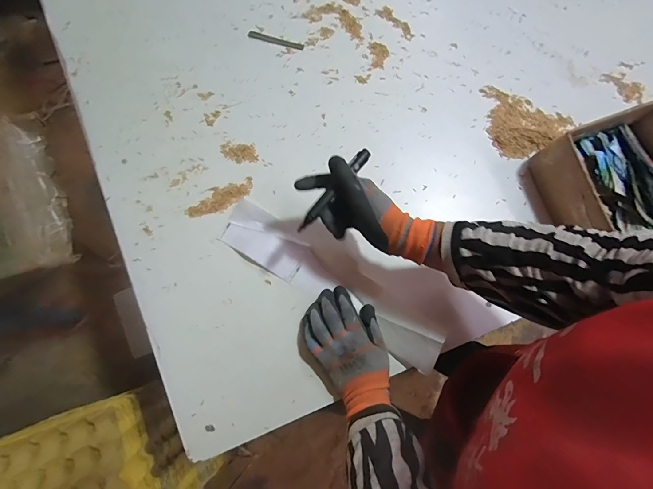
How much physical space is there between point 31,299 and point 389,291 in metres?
1.37

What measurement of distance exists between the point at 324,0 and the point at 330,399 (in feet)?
2.27

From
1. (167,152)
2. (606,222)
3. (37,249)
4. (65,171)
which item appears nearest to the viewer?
(606,222)

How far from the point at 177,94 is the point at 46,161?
1.321ft

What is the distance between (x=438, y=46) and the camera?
60.0 centimetres

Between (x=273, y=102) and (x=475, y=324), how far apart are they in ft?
1.59

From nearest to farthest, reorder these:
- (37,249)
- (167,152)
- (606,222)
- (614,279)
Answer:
(614,279) → (606,222) → (167,152) → (37,249)

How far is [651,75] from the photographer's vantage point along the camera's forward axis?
1.969ft

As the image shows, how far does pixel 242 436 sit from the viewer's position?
0.48m

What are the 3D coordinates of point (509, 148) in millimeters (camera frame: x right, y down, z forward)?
(306, -160, 559)

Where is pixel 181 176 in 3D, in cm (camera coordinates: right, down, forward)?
(-23.7, -11.2, 54.9)

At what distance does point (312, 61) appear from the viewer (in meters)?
0.59

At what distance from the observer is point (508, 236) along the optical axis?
1.162 feet

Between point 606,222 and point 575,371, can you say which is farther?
point 606,222

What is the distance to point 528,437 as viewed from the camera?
0.23 m

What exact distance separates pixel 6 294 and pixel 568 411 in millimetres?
1570

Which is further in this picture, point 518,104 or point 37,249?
point 37,249

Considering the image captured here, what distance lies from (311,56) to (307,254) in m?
0.36

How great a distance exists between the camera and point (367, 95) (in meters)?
0.58

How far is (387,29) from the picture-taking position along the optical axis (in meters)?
0.60

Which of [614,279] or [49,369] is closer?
[614,279]

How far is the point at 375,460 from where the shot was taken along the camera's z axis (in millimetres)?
358

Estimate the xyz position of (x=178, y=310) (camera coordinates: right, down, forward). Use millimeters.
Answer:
(-223, 99, 505)
